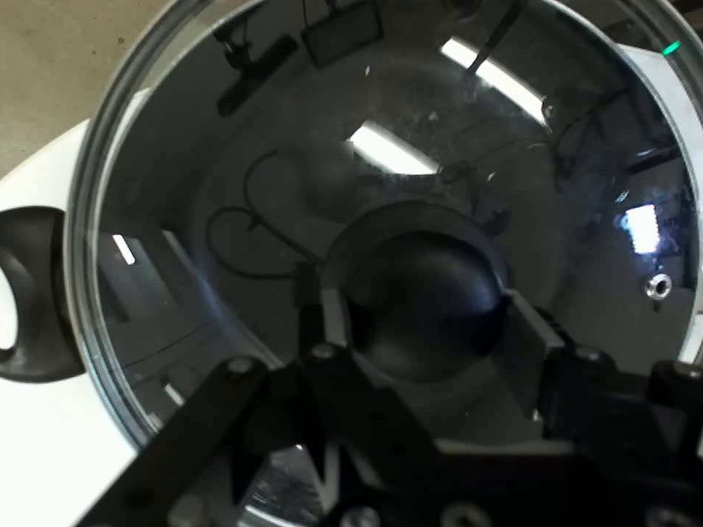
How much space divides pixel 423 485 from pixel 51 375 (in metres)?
0.217

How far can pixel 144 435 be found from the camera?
22.3 cm

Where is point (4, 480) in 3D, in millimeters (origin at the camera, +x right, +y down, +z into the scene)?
(-257, 161, 383)

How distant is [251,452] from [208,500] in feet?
0.085

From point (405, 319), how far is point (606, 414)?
69mm

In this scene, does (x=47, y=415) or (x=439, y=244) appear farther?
(x=47, y=415)

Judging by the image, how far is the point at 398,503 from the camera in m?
0.078

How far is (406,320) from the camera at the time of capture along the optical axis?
0.161 metres

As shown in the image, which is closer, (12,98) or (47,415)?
(47,415)

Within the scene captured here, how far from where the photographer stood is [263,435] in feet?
0.372

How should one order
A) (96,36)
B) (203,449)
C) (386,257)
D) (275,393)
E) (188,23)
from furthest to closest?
(96,36)
(188,23)
(386,257)
(275,393)
(203,449)

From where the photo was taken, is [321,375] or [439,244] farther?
[439,244]

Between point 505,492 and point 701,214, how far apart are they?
0.613 feet

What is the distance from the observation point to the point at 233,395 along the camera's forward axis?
107 millimetres

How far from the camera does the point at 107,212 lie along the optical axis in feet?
0.724

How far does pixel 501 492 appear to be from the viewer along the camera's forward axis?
0.089 meters

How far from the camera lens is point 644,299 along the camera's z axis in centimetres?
23.5

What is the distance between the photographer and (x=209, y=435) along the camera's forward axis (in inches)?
3.75

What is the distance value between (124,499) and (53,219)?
188 mm

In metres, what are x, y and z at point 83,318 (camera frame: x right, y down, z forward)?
(-0.112, 0.023, 0.219)

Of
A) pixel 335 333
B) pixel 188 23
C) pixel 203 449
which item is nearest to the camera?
pixel 203 449

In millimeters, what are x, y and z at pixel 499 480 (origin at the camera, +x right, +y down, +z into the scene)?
(25, 36, 91)

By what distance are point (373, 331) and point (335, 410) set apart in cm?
6.1
